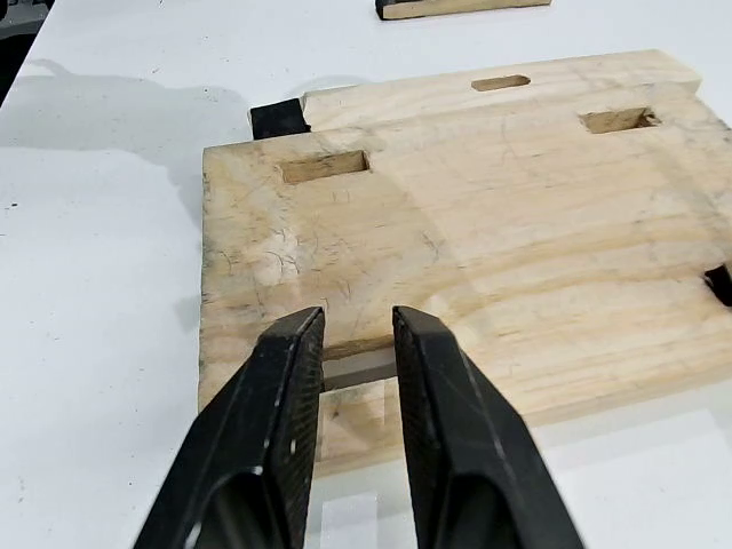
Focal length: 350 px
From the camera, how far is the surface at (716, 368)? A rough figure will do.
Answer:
Somewhere near 0.11 m.
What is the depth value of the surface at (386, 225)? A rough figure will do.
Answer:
It's about 0.13 m away.
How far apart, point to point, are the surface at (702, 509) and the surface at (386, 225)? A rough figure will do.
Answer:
Roughly 0.14 m in a straight line.
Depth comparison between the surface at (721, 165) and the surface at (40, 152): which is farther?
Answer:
The surface at (40, 152), I'd say.
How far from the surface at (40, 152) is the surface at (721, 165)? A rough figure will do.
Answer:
Approximately 0.35 m.
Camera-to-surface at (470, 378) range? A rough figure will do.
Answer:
That's 0.07 m.
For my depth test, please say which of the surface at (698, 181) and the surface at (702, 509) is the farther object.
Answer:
The surface at (698, 181) is the more distant one.
